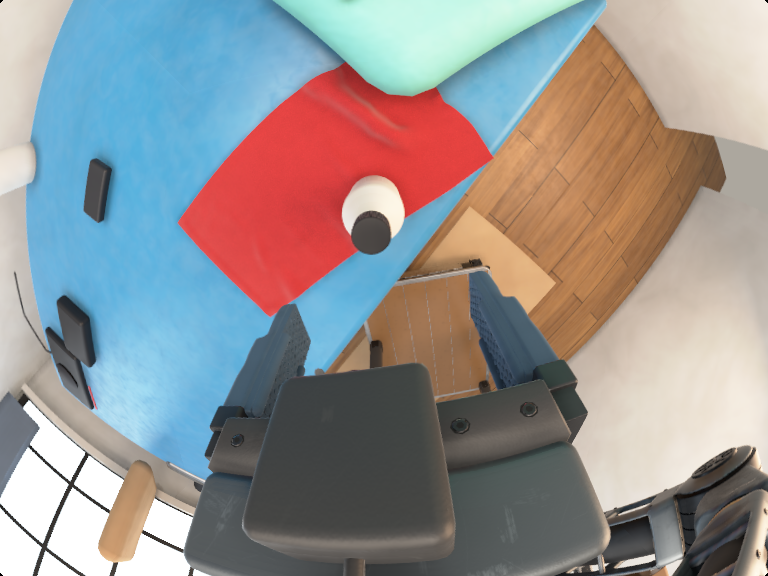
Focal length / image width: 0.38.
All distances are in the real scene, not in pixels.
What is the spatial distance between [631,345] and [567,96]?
1377mm

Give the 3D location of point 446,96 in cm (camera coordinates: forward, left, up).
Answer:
(35.0, -9.1, 28.0)

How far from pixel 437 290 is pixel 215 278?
87.5cm

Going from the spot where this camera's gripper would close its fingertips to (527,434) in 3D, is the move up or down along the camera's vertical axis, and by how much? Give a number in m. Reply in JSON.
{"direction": "down", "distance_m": 0.022}

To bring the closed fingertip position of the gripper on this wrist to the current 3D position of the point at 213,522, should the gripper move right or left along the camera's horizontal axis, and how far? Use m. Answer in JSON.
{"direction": "left", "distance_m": 0.040}

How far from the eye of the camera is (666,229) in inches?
45.35

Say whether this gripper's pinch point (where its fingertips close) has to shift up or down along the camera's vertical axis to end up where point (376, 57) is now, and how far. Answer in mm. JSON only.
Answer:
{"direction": "up", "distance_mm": 260}

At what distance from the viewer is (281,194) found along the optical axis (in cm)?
41.5

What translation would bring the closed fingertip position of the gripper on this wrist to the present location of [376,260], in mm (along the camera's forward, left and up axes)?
(319, 13, 58)

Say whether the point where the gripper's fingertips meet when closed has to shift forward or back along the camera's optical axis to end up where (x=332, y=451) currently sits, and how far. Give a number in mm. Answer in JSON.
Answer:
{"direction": "back", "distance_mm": 118}

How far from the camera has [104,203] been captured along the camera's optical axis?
383 mm

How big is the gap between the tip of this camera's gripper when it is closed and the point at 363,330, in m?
1.300

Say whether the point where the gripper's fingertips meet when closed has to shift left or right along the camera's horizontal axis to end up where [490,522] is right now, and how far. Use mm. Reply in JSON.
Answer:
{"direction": "right", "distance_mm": 20}

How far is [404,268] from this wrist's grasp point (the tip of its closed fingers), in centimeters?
33.9

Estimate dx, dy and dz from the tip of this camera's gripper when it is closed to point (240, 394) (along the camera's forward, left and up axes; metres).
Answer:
(-0.062, 0.055, -0.029)

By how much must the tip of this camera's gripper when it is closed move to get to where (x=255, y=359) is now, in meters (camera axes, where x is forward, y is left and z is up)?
(-0.043, 0.056, -0.019)

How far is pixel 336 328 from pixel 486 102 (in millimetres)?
473

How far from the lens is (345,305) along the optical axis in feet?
1.701

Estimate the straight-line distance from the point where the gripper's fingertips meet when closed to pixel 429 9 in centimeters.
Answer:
31.3

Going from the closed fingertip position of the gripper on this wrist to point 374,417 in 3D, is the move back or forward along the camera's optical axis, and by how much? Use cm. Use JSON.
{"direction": "back", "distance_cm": 11.3}
